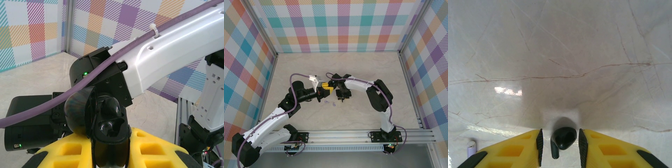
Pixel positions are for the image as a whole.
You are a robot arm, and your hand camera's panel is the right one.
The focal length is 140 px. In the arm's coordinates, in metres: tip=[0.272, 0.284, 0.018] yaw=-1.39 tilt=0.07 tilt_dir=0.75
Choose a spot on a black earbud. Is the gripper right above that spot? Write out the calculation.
Black earbud: pixel (565, 137)
Going straight down, the gripper lands at: (560, 136)
Offset right in the image: about 0.004 m
Offset up in the image: about 0.001 m
Image right, in the arm's axes = (cos(yaw), sin(yaw)) = (cos(-1.39), sin(-1.39)) = (0.180, -0.984)
Image up, in the arm's axes = (-sin(yaw), cos(yaw)) = (0.984, 0.180)
Move = offset right * image right + offset up * image up = 0.004 * (0.180, -0.984) + 0.001 * (0.984, 0.180) = (0.002, -0.004) m
New position = tip + move = (0.272, 0.284) + (0.002, -0.004) = (0.274, 0.280) m
Distance to move = sqrt(0.002^2 + (-0.004)^2) = 0.004 m
Lined up (within 0.02 m)? 0.004 < 0.02, so yes
